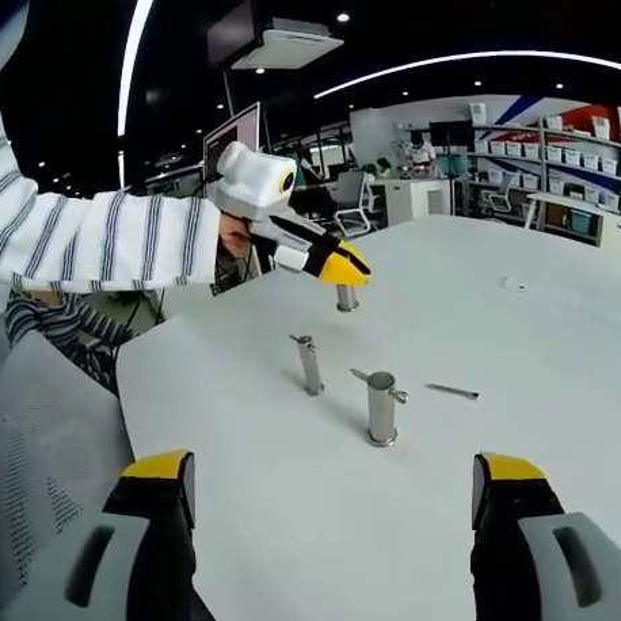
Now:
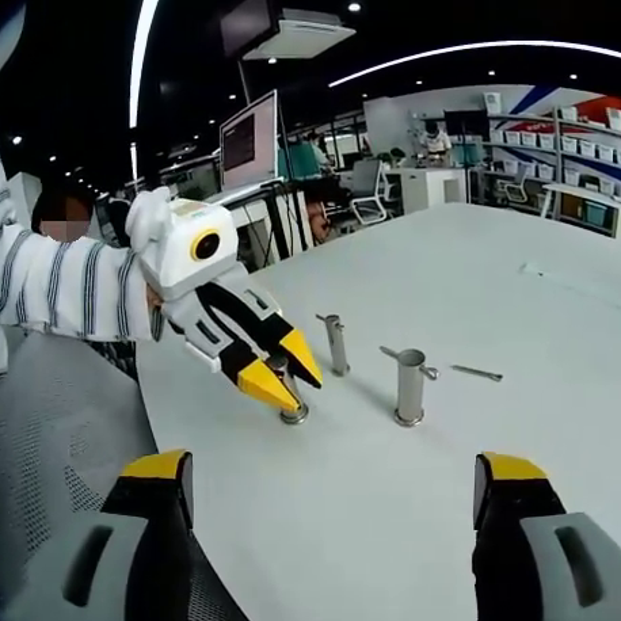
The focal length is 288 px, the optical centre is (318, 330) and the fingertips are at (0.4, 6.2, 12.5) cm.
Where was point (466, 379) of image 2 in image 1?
[441, 398]
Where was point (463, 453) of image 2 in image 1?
[439, 472]
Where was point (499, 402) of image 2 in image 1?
[477, 417]
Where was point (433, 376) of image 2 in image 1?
[402, 399]
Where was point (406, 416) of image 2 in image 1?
[378, 437]
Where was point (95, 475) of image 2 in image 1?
[77, 487]
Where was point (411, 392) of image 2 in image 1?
[382, 414]
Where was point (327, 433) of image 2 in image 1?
[301, 452]
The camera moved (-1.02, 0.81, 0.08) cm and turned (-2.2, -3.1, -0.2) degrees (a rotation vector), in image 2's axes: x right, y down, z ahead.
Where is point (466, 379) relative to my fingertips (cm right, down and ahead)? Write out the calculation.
Same point in image 1: (441, 398)
Lens distortion: too large to triangulate
Estimated depth ≈ 24.4 cm
Right of the camera ≈ 13.9 cm
Down from the camera ≈ 4.6 cm
Offset = (right, down, depth) − fingertips = (13.9, 4.6, 24.4) − (0.4, 6.2, 12.5) = (13.5, -1.6, 11.9) cm
Between the fingers? no
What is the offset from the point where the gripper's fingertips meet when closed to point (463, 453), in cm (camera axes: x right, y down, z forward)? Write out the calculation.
Same point in image 1: (439, 472)
Lens distortion: too large to triangulate
Estimated depth ≈ 18.3 cm
Right of the camera ≈ 10.9 cm
Down from the camera ≈ 9.2 cm
Offset = (right, down, depth) − fingertips = (10.9, 9.2, 18.3) − (0.4, 6.2, 12.5) = (10.5, 3.0, 5.8) cm
Between the fingers? no
